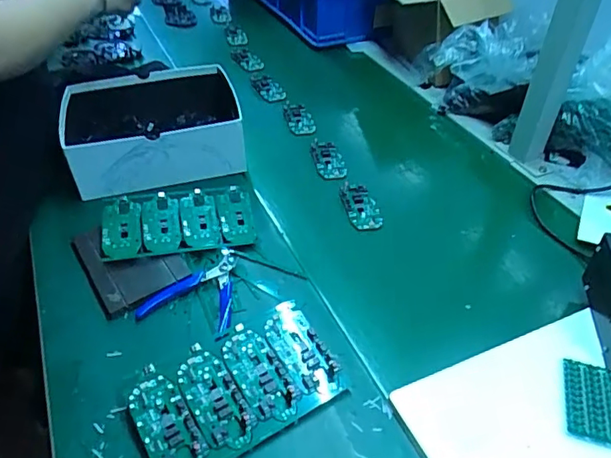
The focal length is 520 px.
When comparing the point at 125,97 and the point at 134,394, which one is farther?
the point at 125,97

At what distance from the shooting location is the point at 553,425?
475mm

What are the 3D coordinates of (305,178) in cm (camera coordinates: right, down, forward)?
(0.1, -7.7, 79.1)

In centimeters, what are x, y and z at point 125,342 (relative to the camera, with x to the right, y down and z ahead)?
(-18.3, 11.6, 53.3)

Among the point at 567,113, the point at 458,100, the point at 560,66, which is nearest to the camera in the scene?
the point at 560,66

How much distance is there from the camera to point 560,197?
2.595 ft

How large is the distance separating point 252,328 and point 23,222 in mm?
416

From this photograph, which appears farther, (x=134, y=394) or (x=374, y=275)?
(x=374, y=275)

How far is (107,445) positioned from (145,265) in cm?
20.1

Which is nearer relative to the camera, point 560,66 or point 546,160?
point 560,66

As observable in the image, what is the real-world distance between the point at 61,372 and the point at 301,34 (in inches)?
35.00

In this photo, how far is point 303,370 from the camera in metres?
0.50

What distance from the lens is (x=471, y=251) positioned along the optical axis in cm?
95.6

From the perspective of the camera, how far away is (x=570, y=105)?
843 millimetres

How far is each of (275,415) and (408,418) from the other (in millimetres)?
121

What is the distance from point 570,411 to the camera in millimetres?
484

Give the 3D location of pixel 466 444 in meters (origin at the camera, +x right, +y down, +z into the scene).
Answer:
(0.141, 0.188, 0.457)

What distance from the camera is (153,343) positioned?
53.0 cm

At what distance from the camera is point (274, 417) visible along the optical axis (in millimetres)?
475

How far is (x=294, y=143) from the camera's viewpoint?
2.826 feet

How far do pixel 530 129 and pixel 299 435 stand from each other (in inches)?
23.21

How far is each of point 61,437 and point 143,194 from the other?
294mm

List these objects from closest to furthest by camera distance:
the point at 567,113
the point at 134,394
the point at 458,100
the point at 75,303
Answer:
1. the point at 134,394
2. the point at 75,303
3. the point at 567,113
4. the point at 458,100
